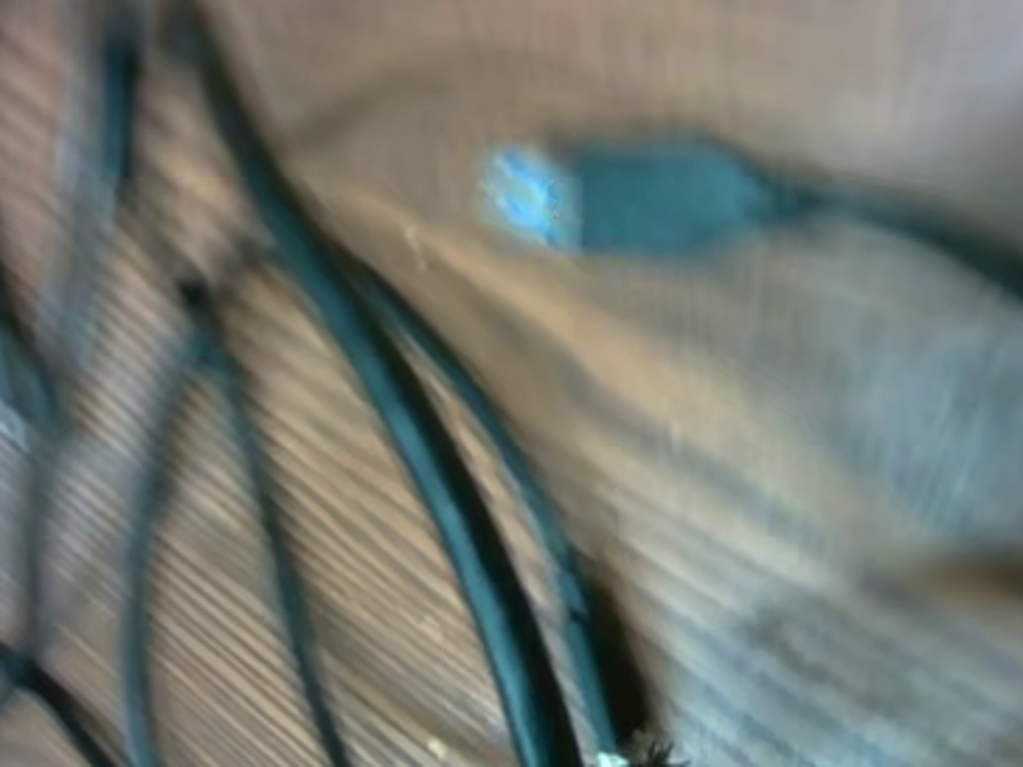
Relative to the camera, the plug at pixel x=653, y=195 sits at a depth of 13 cm.
